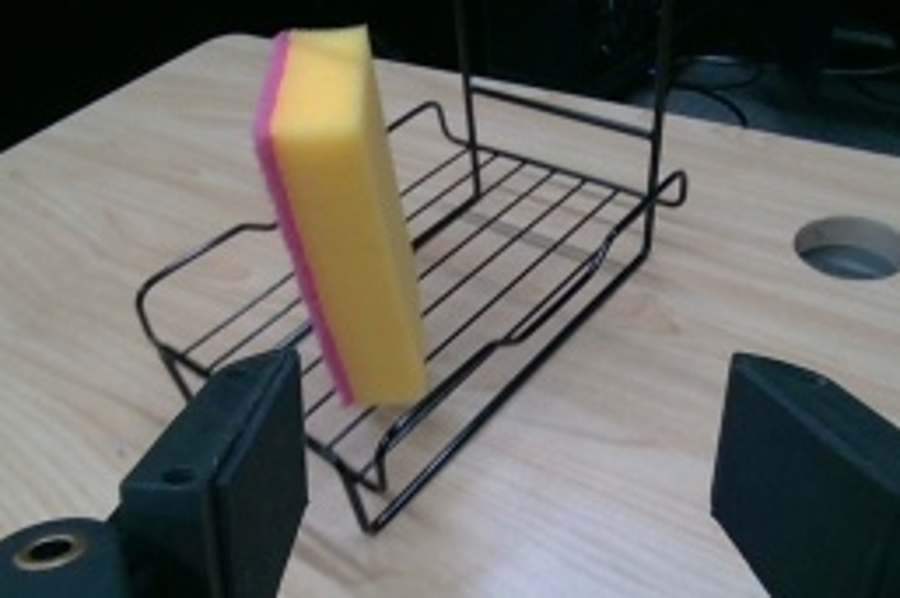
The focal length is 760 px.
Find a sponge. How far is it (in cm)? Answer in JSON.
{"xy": [320, 117], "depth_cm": 20.0}
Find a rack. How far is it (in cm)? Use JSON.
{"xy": [530, 232], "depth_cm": 39.5}
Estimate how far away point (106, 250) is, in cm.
44.3
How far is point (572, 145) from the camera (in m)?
0.450
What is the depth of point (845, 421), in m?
0.084
